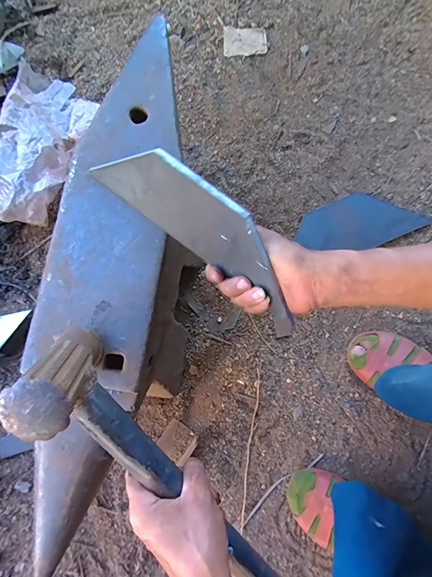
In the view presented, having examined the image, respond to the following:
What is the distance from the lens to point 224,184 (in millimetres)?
559

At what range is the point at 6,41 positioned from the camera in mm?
611

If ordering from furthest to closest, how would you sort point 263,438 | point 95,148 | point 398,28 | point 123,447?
point 398,28 → point 263,438 → point 95,148 → point 123,447

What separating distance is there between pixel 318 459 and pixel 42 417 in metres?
0.45

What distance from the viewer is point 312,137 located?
581 mm

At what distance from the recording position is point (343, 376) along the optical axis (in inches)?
20.72

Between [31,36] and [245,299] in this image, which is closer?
[245,299]

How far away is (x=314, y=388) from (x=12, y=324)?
0.50 metres

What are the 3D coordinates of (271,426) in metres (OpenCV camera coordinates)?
(0.090, 0.223, 0.517)

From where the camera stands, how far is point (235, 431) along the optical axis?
0.51 meters

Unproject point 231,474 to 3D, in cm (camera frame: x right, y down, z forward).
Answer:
(2.4, 29.6, 50.7)

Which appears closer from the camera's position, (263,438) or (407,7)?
(263,438)

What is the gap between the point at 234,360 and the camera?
1.738 ft

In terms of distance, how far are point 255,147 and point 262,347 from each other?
0.36 m

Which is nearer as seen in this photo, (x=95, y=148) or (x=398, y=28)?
(x=95, y=148)

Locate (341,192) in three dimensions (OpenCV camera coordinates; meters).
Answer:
(0.223, -0.170, 0.563)

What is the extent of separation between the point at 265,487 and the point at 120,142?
0.55 metres

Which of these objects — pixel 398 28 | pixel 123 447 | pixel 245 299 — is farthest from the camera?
pixel 398 28

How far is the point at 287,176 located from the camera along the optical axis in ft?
1.87

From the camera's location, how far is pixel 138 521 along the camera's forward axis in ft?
0.92

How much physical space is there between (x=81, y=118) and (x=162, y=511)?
1.973 feet

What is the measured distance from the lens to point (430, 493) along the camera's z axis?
0.51m

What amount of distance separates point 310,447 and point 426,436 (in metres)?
0.19
